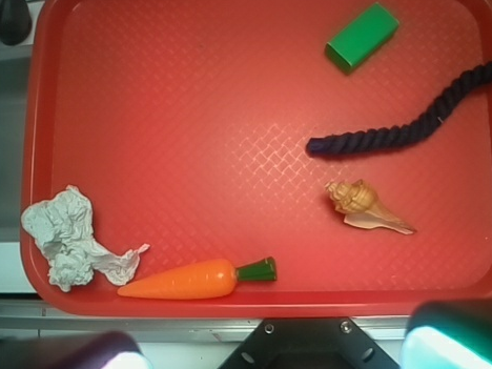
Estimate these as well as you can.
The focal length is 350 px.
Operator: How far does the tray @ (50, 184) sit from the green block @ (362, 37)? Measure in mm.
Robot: 287 mm.
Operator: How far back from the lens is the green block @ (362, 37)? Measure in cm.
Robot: 28.2 cm.
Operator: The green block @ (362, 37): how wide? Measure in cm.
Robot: 3.2 cm.
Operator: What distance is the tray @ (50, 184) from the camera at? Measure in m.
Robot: 0.280 m.
